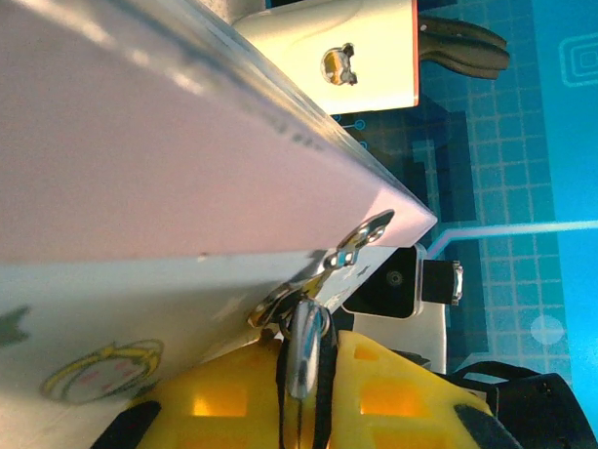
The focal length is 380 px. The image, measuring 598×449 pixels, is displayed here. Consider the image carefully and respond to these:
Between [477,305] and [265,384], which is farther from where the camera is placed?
[477,305]

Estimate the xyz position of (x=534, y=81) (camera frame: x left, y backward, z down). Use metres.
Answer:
(-0.364, -0.580, -0.221)

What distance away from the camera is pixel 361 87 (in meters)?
0.438

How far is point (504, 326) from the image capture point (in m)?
0.575

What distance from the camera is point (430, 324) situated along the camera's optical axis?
20.4 cm

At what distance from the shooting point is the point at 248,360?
7.9 centimetres

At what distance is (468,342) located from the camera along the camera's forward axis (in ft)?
1.922

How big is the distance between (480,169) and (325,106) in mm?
292

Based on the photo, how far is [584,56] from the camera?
1.854 feet

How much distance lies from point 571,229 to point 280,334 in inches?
24.49

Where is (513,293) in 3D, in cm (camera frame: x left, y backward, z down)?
(-32.7, -57.4, 10.5)

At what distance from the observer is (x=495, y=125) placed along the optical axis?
59.0 cm

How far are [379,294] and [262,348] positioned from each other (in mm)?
131

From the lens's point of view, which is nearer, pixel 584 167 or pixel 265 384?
pixel 265 384

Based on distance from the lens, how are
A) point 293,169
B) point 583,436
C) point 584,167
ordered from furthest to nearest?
point 584,167 → point 583,436 → point 293,169

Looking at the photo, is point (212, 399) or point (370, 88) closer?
point (212, 399)

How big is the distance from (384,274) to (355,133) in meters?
0.472

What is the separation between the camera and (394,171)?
0.621 m

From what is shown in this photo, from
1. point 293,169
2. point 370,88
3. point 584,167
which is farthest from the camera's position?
point 584,167

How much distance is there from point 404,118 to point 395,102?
18.9 centimetres

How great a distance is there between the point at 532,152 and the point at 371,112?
0.839 ft

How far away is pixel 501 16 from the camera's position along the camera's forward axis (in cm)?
59.6

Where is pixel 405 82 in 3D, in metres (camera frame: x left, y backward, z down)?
(-0.121, -0.427, -0.161)
